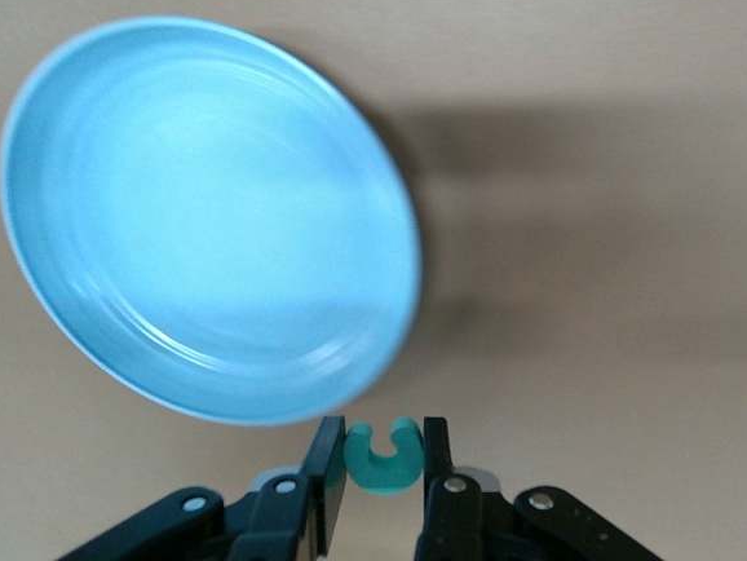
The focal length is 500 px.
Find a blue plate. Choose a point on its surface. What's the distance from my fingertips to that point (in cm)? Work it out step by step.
Where the fingertips would meet: pixel (382, 445), depth ≈ 16.4 cm
Blue plate: pixel (191, 199), depth ≈ 24.1 cm
Forward = object depth − fingertip depth = 24.1 − 16.4 = 7.7 cm
Right of the fingertips ≈ -9.7 cm
Down from the fingertips ≈ -9.0 cm
Straight-line distance = √(forward² + right² + down²) = √(7.7² + (-9.7)² + (-9.0)²) = 15.3 cm
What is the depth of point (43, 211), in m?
0.240
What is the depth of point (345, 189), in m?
0.228
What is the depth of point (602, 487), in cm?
28.6
